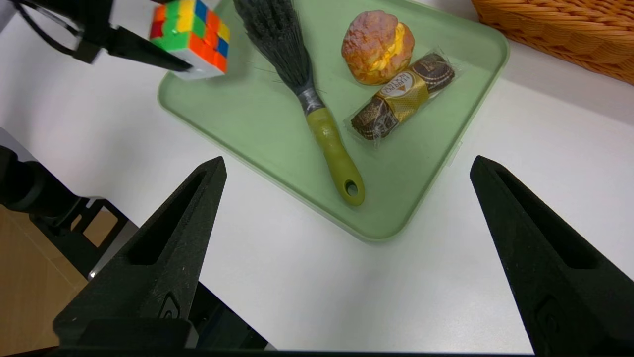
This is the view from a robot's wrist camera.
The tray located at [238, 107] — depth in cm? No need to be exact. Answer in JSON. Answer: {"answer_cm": 41}
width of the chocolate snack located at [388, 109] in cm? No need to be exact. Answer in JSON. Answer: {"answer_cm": 4}
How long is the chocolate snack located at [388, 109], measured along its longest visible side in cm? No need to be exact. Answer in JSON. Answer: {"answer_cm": 11}
